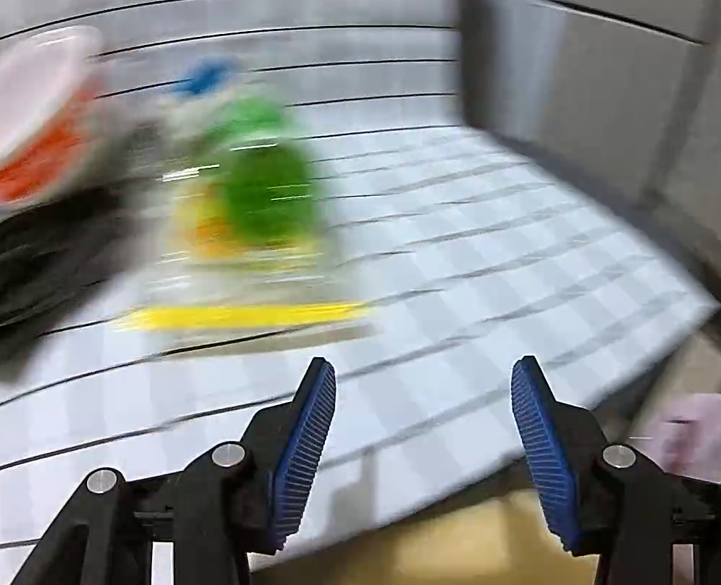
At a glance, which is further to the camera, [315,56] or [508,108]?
[508,108]

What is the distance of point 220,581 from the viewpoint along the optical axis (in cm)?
5.2

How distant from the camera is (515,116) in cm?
58.1

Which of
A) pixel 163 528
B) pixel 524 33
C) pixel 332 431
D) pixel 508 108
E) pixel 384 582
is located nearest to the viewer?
pixel 163 528

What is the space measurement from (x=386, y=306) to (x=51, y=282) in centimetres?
21.4

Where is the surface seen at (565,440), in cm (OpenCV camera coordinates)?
(4.0, 3.0, 7.9)

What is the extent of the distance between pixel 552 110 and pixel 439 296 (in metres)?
0.452

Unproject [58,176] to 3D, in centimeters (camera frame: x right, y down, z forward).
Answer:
(-22.1, -7.6, 26.0)

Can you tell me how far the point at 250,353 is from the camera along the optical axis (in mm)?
225

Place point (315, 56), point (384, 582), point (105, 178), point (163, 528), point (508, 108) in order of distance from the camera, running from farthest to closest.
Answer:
1. point (508, 108)
2. point (315, 56)
3. point (105, 178)
4. point (384, 582)
5. point (163, 528)

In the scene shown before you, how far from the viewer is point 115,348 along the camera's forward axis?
0.720ft

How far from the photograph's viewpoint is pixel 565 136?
1.996ft

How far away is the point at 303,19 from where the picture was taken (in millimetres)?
367

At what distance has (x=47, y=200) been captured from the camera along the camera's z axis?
0.267m

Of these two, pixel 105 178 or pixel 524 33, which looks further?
pixel 524 33

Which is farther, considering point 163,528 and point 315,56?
point 315,56

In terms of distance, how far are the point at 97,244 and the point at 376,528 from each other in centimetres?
24.8

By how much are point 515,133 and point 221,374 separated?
54.8 centimetres

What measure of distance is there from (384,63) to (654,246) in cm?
31.1

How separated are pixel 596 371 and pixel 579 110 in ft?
1.706

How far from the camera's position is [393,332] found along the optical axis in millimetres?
248

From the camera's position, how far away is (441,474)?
7.29 inches

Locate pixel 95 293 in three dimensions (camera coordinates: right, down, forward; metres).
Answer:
(-0.169, 0.004, 0.248)
